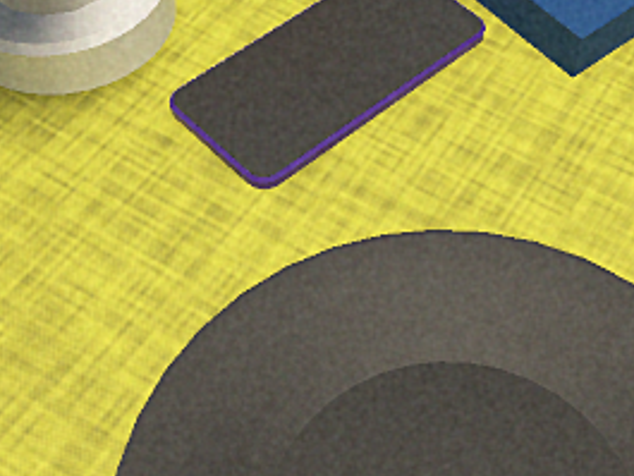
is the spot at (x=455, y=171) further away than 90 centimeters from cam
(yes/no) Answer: no
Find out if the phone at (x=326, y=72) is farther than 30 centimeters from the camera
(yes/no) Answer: yes
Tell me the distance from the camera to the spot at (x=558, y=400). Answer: approx. 45.2 centimeters
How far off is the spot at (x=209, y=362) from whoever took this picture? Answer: approx. 44.9 centimeters
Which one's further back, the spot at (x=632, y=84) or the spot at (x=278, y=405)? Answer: the spot at (x=632, y=84)
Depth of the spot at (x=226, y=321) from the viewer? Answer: approx. 45.6 centimeters
